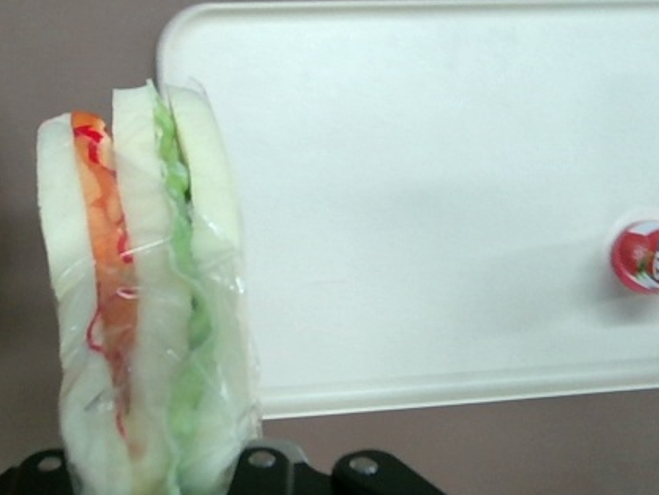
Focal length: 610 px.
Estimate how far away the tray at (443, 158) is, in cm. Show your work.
Real size ≈ 26.8 cm
Opposite edges: (443, 1), (451, 402)
Apparent size = √((451 - 443)² + (402 - 1)²) = 401 px
Depth = focal length × real size / apparent size = 610 × 26.8 / 401 = 40.8 cm
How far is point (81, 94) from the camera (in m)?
0.382
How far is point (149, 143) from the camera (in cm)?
16.8
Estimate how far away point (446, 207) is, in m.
0.406
